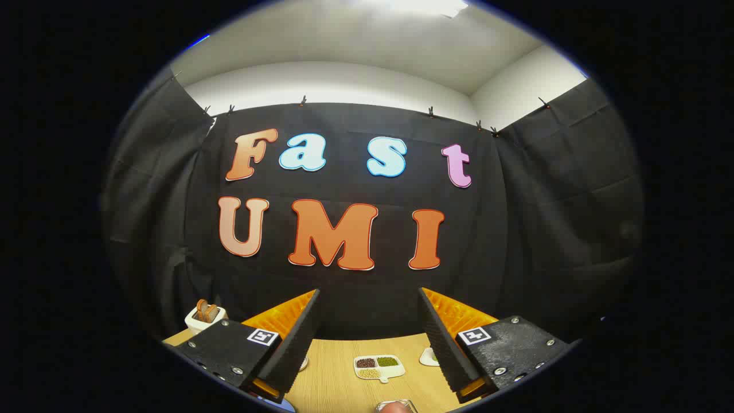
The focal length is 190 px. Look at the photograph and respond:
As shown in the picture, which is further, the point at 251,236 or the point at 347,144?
the point at 347,144

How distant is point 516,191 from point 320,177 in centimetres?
105.5

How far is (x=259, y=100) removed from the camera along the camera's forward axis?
0.904 metres

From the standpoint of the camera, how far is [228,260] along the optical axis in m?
0.655

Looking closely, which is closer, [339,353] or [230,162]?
[339,353]

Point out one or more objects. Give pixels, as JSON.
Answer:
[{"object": "plate", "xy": [282, 405]}, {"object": "worktop", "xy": [338, 378]}]

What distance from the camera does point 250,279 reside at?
2.155 feet

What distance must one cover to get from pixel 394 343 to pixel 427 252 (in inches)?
18.35

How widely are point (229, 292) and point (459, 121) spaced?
170.3cm

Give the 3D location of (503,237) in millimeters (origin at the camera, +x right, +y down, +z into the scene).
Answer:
(722, 149, 839)

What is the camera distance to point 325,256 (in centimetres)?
70.0

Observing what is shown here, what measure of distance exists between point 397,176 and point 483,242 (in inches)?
22.35

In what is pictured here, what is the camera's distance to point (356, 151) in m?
0.798

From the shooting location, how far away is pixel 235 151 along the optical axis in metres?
0.726

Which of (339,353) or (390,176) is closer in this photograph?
(339,353)

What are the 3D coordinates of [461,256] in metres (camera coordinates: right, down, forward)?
(0.416, 0.225, 0.785)

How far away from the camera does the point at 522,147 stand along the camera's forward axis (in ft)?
2.749

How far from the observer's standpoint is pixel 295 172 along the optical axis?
74.3 centimetres
